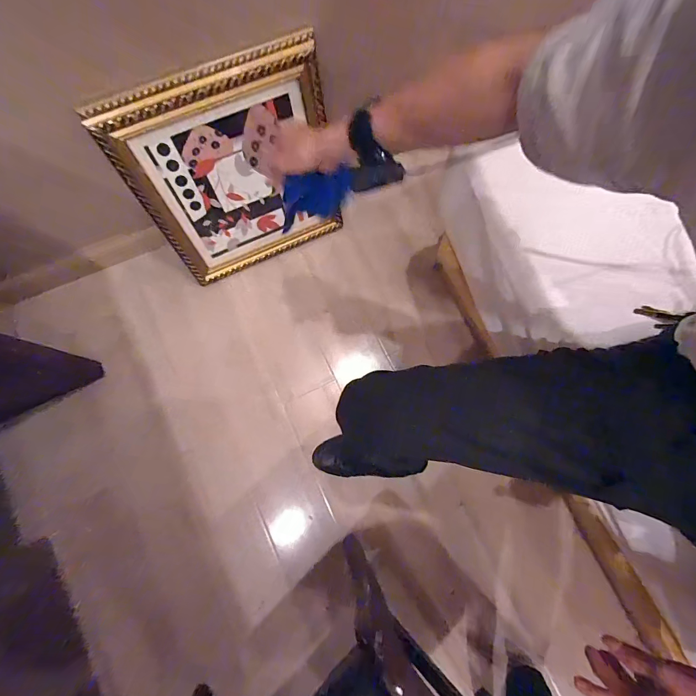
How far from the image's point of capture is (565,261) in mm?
504

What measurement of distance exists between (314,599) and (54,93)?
1250 millimetres

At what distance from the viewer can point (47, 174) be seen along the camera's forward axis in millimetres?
838

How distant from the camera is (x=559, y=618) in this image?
0.801 m

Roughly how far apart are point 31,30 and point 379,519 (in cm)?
125.3

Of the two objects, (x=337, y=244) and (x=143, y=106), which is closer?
(x=143, y=106)

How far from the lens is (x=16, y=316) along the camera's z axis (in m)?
0.897

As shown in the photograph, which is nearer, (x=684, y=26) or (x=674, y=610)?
(x=684, y=26)

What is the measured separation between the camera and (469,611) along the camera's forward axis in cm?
83.5

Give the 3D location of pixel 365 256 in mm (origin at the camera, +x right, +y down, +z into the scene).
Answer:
(52, -267, 1048)

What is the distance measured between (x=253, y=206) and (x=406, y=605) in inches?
39.83

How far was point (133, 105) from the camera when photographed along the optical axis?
61.6 centimetres

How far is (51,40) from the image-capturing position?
2.351ft

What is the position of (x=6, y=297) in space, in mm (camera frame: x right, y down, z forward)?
(-836, -124, 886)

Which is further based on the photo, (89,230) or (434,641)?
(89,230)

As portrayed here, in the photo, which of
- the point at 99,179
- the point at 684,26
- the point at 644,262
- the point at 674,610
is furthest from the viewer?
the point at 99,179

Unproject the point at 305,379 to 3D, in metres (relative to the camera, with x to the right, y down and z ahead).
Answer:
(-0.112, 0.084, 0.959)

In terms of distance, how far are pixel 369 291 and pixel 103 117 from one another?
0.670m

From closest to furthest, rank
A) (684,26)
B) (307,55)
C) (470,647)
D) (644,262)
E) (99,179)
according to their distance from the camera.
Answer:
(684,26) → (644,262) → (307,55) → (470,647) → (99,179)

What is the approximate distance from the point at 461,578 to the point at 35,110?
4.667 feet

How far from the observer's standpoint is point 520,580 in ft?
2.758

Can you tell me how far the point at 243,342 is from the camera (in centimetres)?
96.1

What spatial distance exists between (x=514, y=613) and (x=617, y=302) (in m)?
0.743
